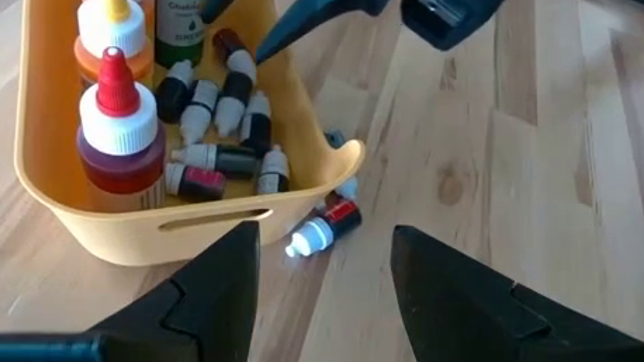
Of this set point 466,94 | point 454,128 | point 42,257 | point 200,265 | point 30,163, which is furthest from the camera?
point 466,94

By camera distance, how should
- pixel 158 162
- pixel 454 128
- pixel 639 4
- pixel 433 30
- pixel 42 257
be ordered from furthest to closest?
pixel 639 4, pixel 454 128, pixel 433 30, pixel 42 257, pixel 158 162

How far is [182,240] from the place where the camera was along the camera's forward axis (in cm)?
19.9

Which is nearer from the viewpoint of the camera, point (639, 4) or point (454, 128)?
point (454, 128)

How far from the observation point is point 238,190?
0.874ft

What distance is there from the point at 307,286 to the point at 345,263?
1.10 inches

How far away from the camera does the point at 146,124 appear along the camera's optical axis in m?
0.17

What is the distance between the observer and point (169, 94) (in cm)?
27.0

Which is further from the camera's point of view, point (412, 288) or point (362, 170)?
point (362, 170)

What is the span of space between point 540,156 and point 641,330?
136 millimetres

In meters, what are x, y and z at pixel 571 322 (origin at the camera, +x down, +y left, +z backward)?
(0.020, -0.034, -0.066)

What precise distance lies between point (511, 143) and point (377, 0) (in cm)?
18.8

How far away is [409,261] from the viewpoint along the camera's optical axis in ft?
0.32

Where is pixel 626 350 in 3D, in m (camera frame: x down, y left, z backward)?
(0.016, -0.029, -0.046)

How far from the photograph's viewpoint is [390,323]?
0.835 ft

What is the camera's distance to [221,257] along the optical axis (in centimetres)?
8.4

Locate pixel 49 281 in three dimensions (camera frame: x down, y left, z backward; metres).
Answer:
(0.050, 0.134, -0.216)

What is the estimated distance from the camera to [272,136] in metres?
0.28

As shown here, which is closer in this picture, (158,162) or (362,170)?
(158,162)

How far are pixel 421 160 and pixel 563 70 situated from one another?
8.65 inches

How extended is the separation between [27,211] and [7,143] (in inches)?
1.87

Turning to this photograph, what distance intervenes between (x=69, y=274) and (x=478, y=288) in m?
0.21

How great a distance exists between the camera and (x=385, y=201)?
0.30m
